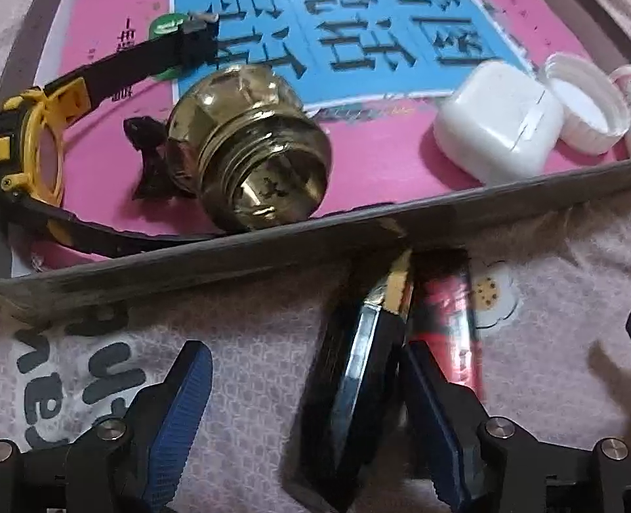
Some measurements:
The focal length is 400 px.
which one is more distant the red-black box at [452, 320] or the yellow-black watch at [32, 143]
Tell me briefly.
=> That's the red-black box.
Need depth of the spot at [334, 293] from the camera. Use m. Tell me briefly.
=> Approximately 0.131m.
0.33m — is the white cap at [587, 104] closer than that to the camera?
=> yes
Tell me which of the spot at [429, 186] and the shallow grey box lid at [197, 265] is more distant from the lens. Tell me briefly.
=> The spot at [429, 186], by depth.
what depth is the spot at [136, 444] at
Use m. Tell me briefly.
=> Roughly 0.072m.
In terms of distance to the camera, which is greater: the white earbud case at [498, 123] or the brass knob at [249, 153]? Tell me briefly.
=> the white earbud case
i need the depth for the black-gold box at [361, 373]
Use m. Tell me briefly.
=> The black-gold box at [361, 373] sits about 0.110m away.
